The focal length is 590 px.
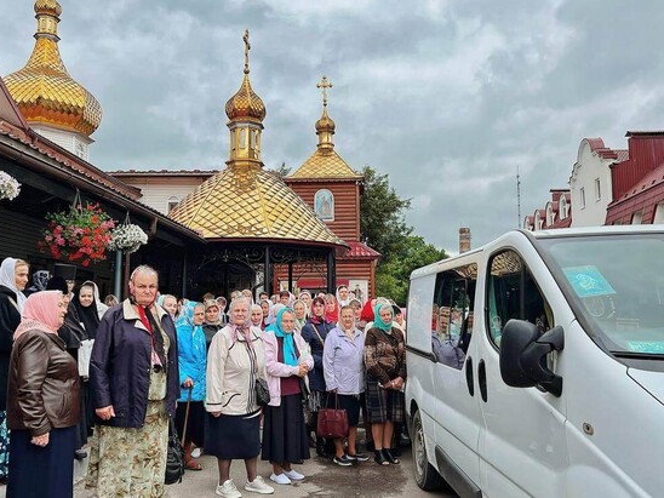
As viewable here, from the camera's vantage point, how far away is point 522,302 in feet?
10.4

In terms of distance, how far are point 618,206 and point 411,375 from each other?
22.8 m

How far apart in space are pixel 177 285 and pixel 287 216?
5.32 m

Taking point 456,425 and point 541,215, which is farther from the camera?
point 541,215

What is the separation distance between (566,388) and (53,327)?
10.5 feet

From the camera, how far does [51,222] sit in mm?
8528

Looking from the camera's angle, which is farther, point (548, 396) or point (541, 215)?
point (541, 215)

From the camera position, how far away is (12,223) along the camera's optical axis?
11803 mm

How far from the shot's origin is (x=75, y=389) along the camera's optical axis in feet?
12.9

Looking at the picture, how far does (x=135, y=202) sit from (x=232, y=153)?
10.6m

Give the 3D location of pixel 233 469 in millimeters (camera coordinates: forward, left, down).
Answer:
(6198, 1043, 2327)

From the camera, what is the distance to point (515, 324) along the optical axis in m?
2.55

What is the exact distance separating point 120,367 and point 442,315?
8.38 feet

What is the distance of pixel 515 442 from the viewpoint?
3.01 m

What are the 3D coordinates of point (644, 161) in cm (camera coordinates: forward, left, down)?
(2682, -1412, -395)

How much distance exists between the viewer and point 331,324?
7762 mm

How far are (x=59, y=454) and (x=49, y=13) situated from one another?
20093mm

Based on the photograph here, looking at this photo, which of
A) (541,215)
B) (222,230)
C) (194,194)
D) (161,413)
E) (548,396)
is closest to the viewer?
(548,396)

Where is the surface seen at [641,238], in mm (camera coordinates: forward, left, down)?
(3108, -1624, -57)

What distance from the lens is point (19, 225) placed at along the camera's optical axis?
12.1 metres

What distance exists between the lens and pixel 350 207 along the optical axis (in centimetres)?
3026

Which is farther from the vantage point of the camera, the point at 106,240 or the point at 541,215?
the point at 541,215

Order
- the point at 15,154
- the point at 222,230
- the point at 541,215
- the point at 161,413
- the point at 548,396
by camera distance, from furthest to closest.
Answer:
the point at 541,215, the point at 222,230, the point at 15,154, the point at 161,413, the point at 548,396
